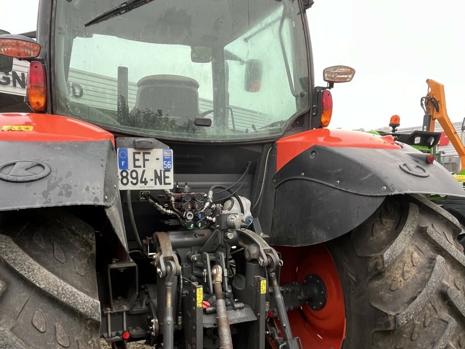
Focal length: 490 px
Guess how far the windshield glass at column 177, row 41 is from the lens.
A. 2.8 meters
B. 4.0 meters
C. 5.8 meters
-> A
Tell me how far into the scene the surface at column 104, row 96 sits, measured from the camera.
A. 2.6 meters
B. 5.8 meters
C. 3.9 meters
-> A
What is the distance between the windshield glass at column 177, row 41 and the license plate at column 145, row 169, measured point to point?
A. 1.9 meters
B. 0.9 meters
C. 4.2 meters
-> B
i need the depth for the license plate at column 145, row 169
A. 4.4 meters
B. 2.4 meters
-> B
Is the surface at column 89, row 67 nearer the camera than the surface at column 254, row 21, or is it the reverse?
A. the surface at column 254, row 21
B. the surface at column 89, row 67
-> B
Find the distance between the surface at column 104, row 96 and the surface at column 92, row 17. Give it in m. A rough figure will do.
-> 0.4 meters
